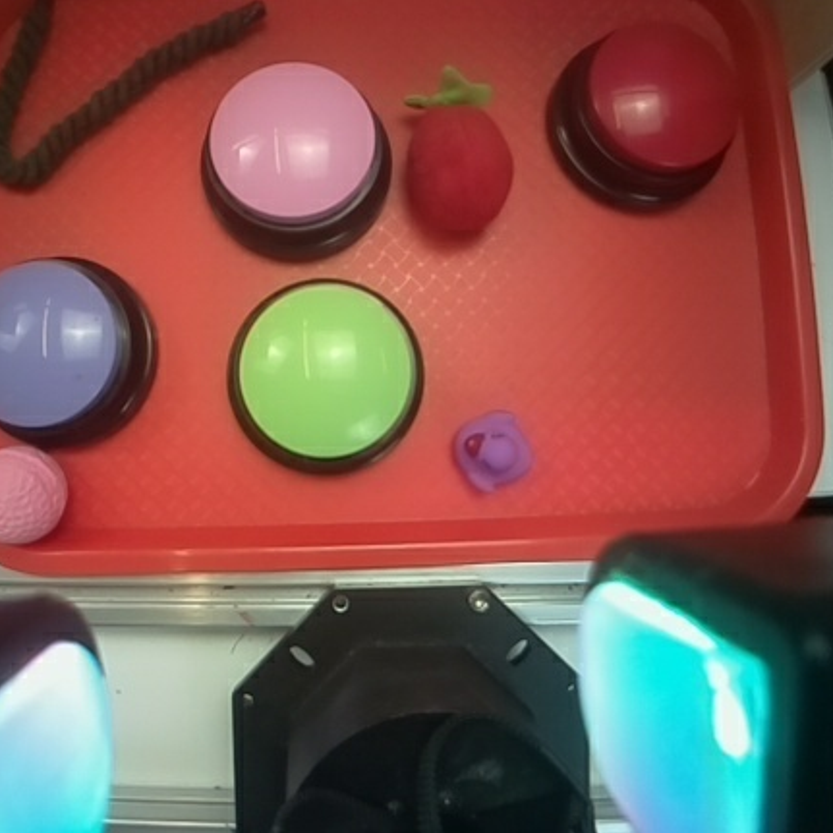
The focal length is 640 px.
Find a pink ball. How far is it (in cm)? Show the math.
Location: (18, 493)
Edges: (18, 447), (18, 544)
Span in the image = 544 − 447 = 97 px
Physical span ≈ 3.9 cm
Depth = focal length × physical span ÷ span in the image = 640 × 3.9 ÷ 97 = 25.7 cm
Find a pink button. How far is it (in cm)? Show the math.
Location: (296, 151)
Edges: (245, 218), (344, 77)
Span in the image = √((344 − 245)² + (218 − 77)²) = 172 px
Physical span ≈ 7.5 cm
Depth = focal length × physical span ÷ span in the image = 640 × 7.5 ÷ 172 = 27.9 cm
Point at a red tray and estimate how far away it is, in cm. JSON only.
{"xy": [768, 227], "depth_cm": 29.9}
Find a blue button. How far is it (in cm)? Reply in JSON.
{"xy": [53, 343], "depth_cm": 25.3}
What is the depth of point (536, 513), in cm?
29.2
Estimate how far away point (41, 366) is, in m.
0.253
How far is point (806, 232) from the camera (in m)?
0.294
